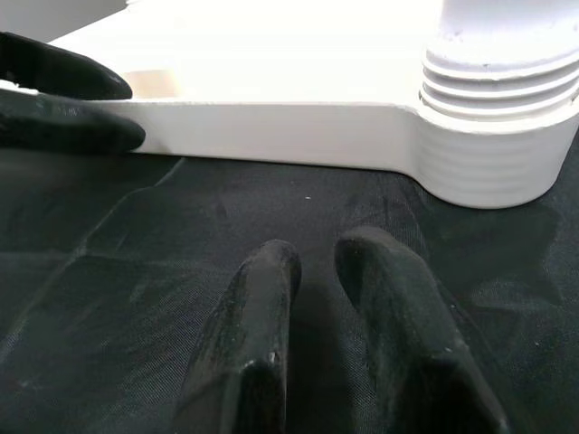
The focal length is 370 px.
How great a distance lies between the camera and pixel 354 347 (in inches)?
3.71

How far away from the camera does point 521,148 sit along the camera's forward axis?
11.5cm

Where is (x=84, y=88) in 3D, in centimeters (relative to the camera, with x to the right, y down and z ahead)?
(-11.4, -6.8, 20.3)

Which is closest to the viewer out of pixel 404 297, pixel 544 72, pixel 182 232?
pixel 404 297

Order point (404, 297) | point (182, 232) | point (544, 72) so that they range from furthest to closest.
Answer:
point (182, 232)
point (544, 72)
point (404, 297)

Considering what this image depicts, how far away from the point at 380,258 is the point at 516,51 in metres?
0.071

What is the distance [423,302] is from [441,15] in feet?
0.296

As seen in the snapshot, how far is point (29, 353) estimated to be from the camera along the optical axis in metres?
0.118

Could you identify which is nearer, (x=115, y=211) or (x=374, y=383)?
(x=374, y=383)

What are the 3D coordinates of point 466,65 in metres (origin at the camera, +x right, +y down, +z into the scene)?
(0.050, -0.042, 0.105)

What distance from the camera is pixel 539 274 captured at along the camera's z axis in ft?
0.371

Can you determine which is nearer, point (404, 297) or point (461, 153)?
point (404, 297)

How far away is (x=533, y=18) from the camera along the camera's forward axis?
0.094 metres

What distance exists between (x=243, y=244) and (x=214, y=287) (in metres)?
0.020

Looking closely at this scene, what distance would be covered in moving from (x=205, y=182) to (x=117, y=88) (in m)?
0.092

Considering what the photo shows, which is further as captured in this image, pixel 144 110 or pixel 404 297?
pixel 144 110

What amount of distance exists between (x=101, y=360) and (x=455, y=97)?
0.445ft

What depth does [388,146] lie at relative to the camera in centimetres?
13.9

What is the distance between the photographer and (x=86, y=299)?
5.16 inches

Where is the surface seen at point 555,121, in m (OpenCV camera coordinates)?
(0.077, -0.026, 0.108)

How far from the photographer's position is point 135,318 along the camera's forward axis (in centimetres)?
12.2

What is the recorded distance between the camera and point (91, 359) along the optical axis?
0.113m

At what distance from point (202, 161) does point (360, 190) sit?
84 mm
